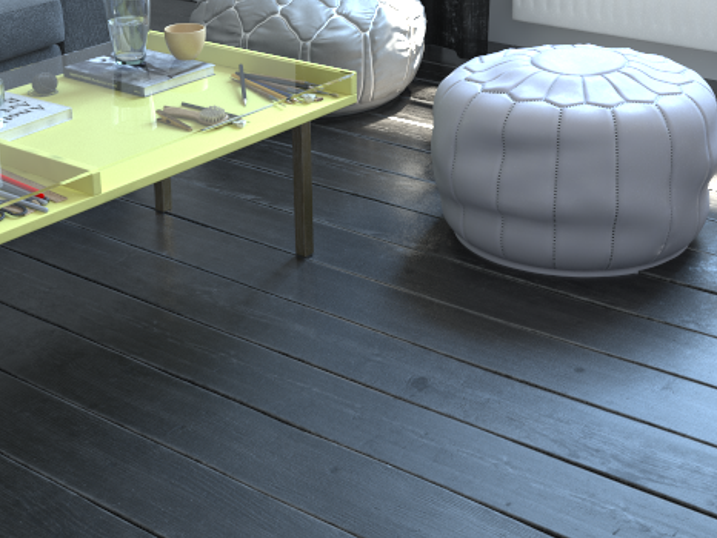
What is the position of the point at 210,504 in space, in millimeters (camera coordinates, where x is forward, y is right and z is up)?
(2059, -221, -348)

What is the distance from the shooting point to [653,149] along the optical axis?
2634 mm

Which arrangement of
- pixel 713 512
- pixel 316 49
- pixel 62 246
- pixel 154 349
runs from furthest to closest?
pixel 316 49
pixel 62 246
pixel 154 349
pixel 713 512

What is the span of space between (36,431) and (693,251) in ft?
4.64

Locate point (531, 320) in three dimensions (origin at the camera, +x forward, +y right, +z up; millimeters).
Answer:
(2601, 327, -95)

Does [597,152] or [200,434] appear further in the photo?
[597,152]

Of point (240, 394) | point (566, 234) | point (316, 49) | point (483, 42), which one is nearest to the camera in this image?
point (240, 394)

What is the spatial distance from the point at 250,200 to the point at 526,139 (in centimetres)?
79

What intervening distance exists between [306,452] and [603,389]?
0.53 meters

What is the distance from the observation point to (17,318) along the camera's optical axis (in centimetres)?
262

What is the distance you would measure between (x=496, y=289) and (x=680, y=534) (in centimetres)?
83

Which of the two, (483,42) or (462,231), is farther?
(483,42)

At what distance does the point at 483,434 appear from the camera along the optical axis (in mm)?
2230

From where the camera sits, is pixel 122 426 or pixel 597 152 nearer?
pixel 122 426

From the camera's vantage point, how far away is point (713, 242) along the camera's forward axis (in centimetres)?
292

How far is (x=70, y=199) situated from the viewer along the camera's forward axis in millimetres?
2222

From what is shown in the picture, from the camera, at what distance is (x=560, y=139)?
262 centimetres

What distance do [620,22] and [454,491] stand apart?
231cm

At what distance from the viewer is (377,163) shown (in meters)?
3.39

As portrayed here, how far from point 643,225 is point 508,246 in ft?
0.89

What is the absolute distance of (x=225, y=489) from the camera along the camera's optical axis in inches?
82.5

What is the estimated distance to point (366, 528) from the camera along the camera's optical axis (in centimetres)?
201

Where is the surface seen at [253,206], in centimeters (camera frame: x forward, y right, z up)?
(314, -24, 15)
